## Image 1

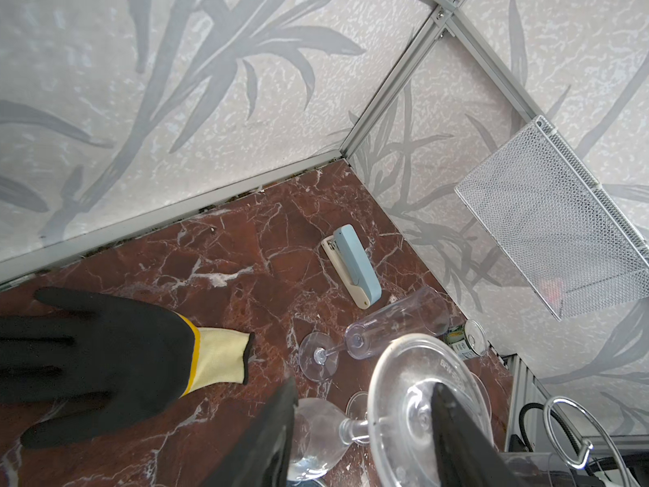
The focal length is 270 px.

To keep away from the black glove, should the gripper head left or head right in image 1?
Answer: right
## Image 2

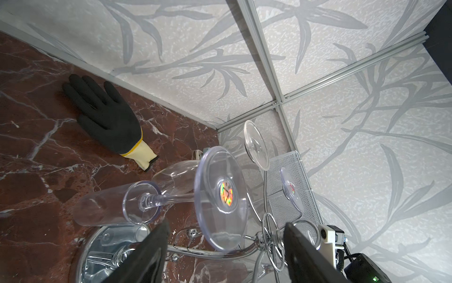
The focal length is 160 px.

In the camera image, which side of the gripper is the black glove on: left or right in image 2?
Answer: left
